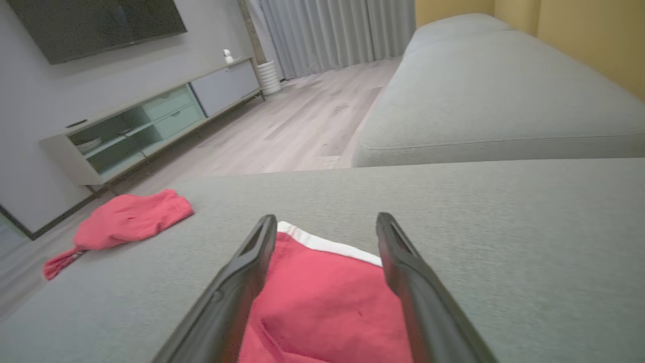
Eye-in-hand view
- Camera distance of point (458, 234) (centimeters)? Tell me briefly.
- About 24cm.
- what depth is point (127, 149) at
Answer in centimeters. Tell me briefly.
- Estimated at 183cm.
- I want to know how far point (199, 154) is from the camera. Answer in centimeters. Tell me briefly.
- Depth: 199cm.
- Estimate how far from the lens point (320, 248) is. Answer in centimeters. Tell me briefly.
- About 20cm from the camera.
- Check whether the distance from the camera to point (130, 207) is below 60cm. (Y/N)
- Y
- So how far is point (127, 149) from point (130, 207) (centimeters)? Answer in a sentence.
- It's about 181cm.
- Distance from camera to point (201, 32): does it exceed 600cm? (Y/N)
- N
